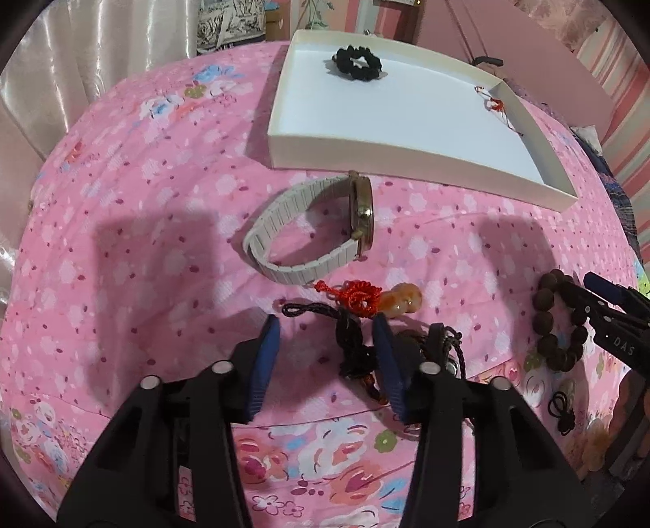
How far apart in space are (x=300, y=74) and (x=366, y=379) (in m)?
0.294

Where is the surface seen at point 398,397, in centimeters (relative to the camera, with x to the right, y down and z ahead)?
(2.3, 4.3, 6.7)

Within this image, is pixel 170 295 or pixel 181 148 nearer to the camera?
pixel 170 295

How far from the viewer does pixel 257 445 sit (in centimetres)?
10.6

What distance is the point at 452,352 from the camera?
0.436 feet

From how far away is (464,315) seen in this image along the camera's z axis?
5.68 inches

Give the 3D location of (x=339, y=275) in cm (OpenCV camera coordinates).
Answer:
(0.9, 0.9, 14.7)

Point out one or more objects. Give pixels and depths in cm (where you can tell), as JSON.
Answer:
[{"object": "white-strapped wristwatch", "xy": [313, 234], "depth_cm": 15.6}, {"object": "orange stone", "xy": [401, 300], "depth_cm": 14.2}, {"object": "black knotted cord charm", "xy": [350, 337]}]

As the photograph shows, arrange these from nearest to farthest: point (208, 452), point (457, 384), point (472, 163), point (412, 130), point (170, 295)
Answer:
point (208, 452) < point (457, 384) < point (170, 295) < point (472, 163) < point (412, 130)

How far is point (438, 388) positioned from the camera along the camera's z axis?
62 mm

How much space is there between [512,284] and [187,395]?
8.42 inches

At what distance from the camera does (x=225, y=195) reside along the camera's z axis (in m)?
0.159

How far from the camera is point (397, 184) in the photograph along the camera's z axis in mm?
177

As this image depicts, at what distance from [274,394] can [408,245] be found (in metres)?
0.122

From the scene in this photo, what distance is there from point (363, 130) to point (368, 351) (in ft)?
0.576

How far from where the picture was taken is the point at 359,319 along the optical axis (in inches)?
5.39

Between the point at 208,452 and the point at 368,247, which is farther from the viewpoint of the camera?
the point at 368,247

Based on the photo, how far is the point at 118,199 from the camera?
0.139 meters
